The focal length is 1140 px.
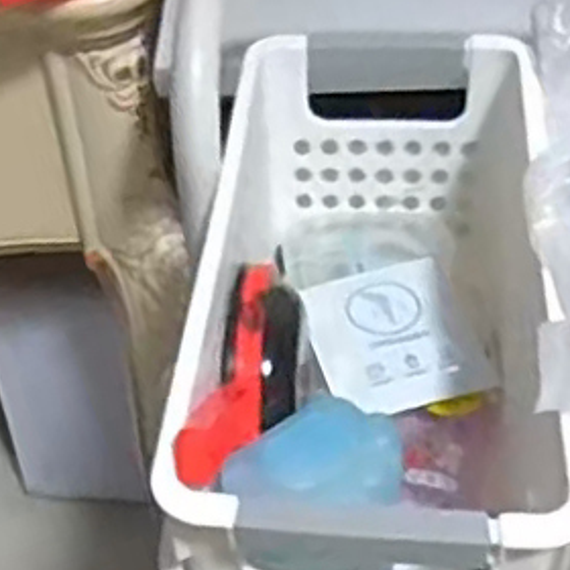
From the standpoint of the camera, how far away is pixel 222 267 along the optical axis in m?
0.42

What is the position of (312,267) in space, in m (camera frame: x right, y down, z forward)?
(0.013, -0.008, 0.554)

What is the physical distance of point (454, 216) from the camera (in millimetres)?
579

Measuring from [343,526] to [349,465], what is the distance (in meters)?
0.06

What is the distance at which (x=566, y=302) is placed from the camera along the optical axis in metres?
0.39

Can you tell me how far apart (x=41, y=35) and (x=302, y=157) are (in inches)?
9.87

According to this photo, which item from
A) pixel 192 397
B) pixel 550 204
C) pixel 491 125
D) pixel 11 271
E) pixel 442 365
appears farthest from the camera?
pixel 11 271

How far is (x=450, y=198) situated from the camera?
56.6cm

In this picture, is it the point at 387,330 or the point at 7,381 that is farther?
the point at 7,381

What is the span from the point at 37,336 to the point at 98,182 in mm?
357

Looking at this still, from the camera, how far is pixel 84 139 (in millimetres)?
796

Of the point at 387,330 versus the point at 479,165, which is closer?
the point at 387,330

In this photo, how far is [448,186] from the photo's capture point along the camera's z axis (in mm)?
563

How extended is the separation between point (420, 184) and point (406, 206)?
0.01m

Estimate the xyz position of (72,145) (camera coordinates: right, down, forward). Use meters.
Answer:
(-0.151, -0.099, 0.804)

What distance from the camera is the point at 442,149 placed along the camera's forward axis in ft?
1.81

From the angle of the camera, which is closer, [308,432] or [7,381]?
[308,432]

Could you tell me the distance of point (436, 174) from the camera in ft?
1.84

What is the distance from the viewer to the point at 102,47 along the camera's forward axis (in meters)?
0.74

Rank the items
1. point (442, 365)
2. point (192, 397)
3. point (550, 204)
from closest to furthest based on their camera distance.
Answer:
point (192, 397)
point (550, 204)
point (442, 365)

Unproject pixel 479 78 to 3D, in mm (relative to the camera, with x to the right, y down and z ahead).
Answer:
(89, -94, 527)

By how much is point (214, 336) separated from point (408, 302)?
14.1cm

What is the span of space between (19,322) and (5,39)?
0.44 m
